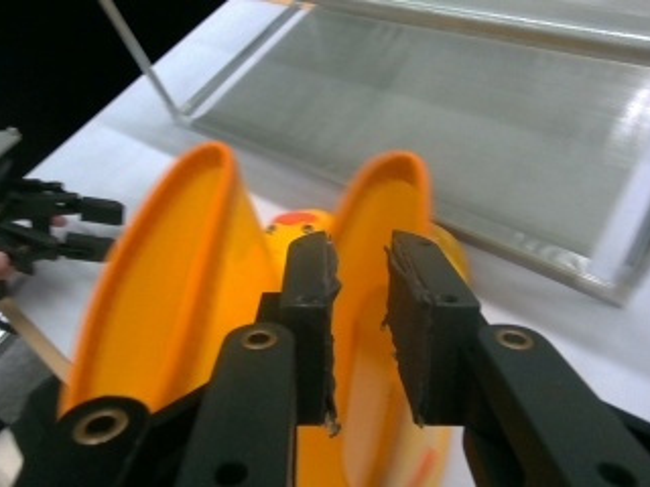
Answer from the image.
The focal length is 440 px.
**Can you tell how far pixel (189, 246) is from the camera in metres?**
The camera is 0.209 meters from pixel (189, 246).

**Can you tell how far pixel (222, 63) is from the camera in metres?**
The camera is 0.569 meters from pixel (222, 63).

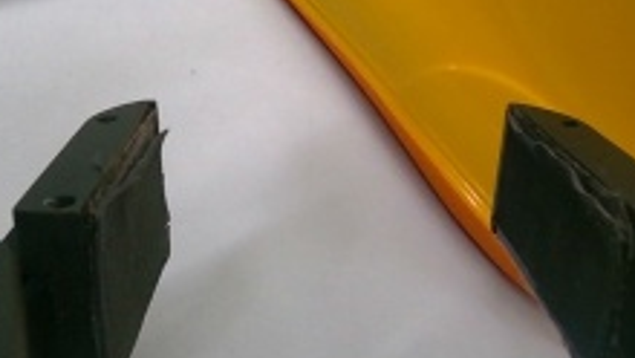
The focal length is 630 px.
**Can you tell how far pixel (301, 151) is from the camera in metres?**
The camera is 0.163 meters from pixel (301, 151).

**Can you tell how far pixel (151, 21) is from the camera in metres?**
The camera is 0.170 meters from pixel (151, 21).

